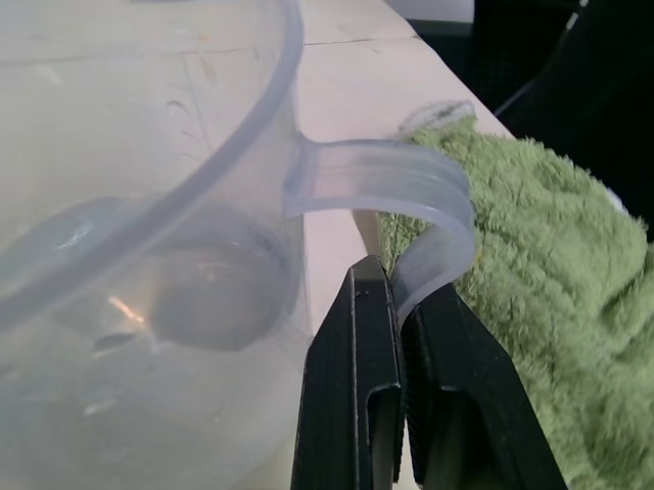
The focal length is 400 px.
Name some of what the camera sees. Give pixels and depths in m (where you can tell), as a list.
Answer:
- small clear cup (154, 204)
- fluffy green cloth (531, 256): 0.149 m

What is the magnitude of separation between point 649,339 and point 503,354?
4.64 inches

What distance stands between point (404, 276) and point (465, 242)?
0.013 meters

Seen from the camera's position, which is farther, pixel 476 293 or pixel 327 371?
pixel 476 293

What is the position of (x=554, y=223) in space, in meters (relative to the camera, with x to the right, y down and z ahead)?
(0.094, -0.009, 0.161)

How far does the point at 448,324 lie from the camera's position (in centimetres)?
6.7

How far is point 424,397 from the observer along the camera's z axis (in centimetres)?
6.1

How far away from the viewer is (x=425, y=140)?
18.5 centimetres

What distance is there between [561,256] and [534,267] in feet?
0.044

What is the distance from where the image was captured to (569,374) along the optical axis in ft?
0.400

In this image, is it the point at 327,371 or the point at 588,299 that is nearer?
the point at 327,371

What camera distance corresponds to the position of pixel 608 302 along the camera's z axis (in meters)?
0.145

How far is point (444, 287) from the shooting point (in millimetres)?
72

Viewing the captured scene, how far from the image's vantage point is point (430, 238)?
7.8 cm

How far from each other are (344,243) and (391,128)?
98 mm

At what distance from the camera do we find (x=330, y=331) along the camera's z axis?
0.067m

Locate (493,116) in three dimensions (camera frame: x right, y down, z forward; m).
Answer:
(0.106, -0.079, 0.248)

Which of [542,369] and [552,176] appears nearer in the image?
[542,369]
